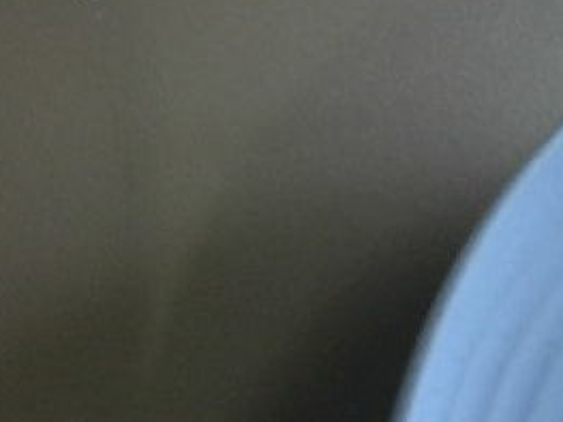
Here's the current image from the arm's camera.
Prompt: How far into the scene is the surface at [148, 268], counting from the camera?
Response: The surface at [148, 268] sits about 18.7 cm away.

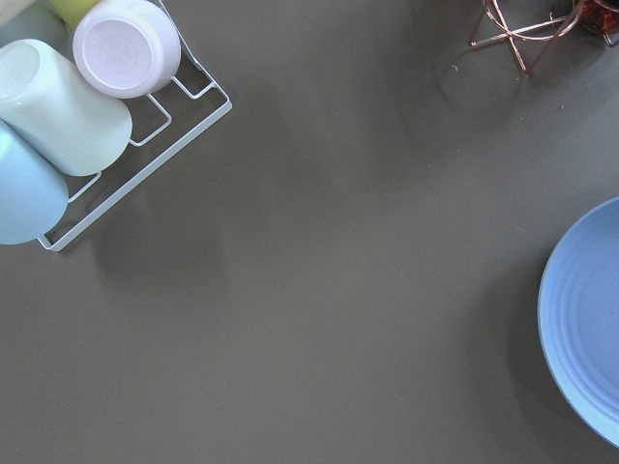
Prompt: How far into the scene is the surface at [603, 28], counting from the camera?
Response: The surface at [603, 28] sits about 43.3 cm away.

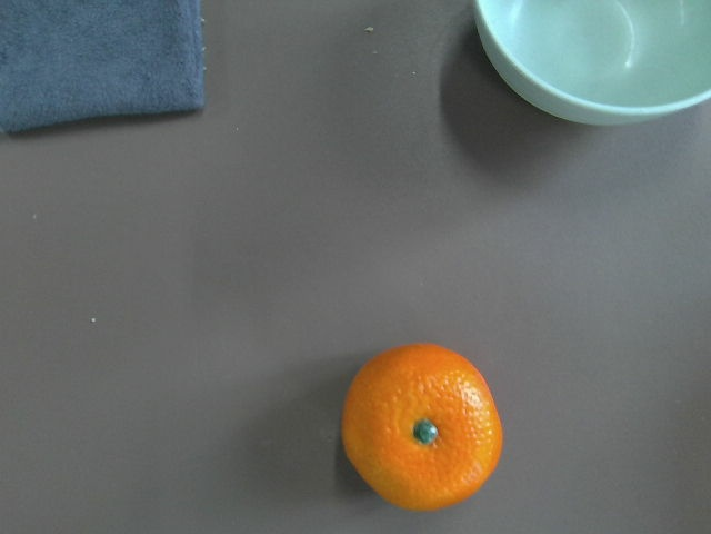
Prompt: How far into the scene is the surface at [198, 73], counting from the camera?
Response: The surface at [198, 73] sits about 26.4 cm away.

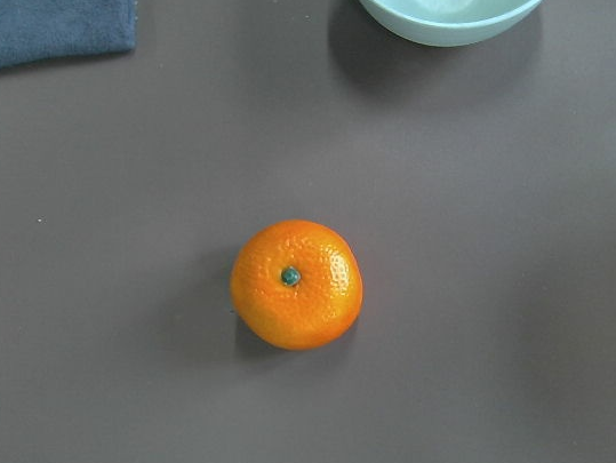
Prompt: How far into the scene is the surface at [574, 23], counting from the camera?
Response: The surface at [574, 23] sits about 33.1 cm away.

